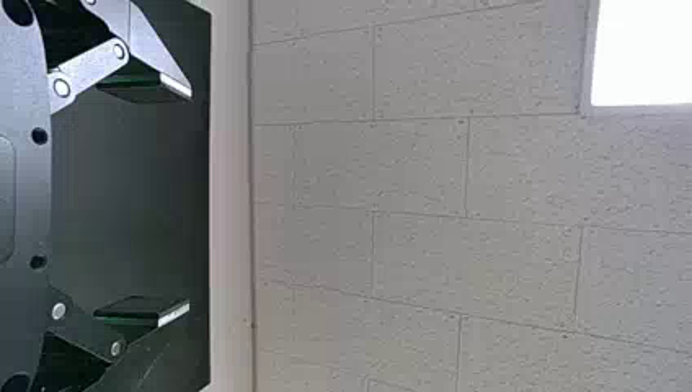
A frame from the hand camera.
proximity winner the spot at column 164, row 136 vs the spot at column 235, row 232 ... The spot at column 164, row 136
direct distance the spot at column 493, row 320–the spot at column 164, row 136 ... 108 cm
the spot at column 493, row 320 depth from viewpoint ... 104 cm
